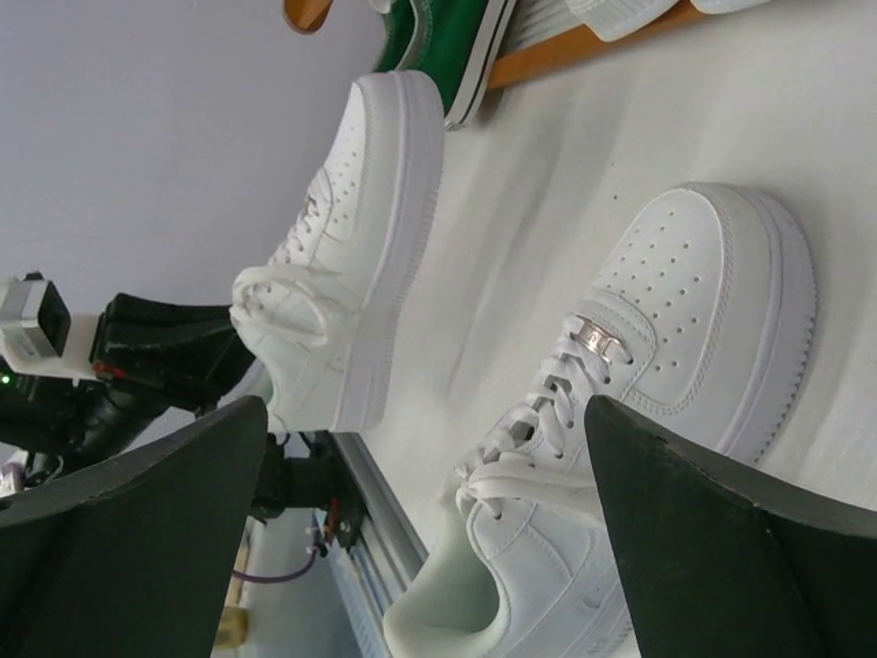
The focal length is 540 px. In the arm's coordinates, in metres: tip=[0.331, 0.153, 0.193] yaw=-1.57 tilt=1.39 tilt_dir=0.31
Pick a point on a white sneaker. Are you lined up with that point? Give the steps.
White sneaker: pixel (315, 314)
Spot straight below the gripper: (767, 450)
Offset right in the image ≈ -0.196 m
Offset up in the image ≈ 0.100 m
Image right, in the arm's axes = (cos(yaw), sin(yaw)) = (cos(-1.57), sin(-1.57)) = (0.001, -1.000)
Image up, in the arm's axes = (-sin(yaw), cos(yaw)) = (1.000, 0.001)
Move = offset right * image right + offset up * image up = -0.196 * (0.001, -1.000) + 0.100 * (1.000, 0.001) = (0.100, 0.196) m
New position = tip + move = (0.331, 0.153) + (0.100, 0.196) = (0.431, 0.349) m
Distance to move = sqrt(0.100^2 + 0.196^2) = 0.220 m
Lined up (within 0.02 m)? 0.220 >= 0.02, so no
